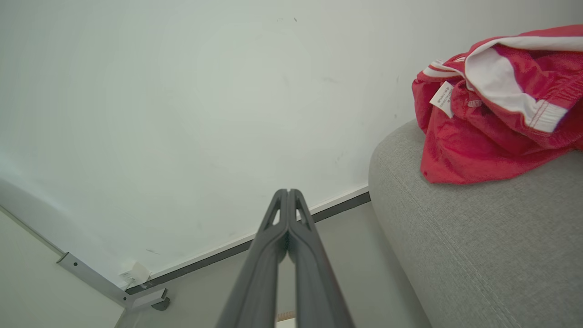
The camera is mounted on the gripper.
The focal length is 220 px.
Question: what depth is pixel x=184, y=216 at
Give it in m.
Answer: 0.82 m.

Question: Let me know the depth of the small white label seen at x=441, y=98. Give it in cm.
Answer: 23 cm.

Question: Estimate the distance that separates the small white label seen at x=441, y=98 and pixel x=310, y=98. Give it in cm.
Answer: 42 cm.

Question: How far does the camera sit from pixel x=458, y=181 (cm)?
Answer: 24 cm.

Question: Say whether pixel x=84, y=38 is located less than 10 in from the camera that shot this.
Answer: Nope.

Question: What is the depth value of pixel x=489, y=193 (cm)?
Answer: 22 cm.

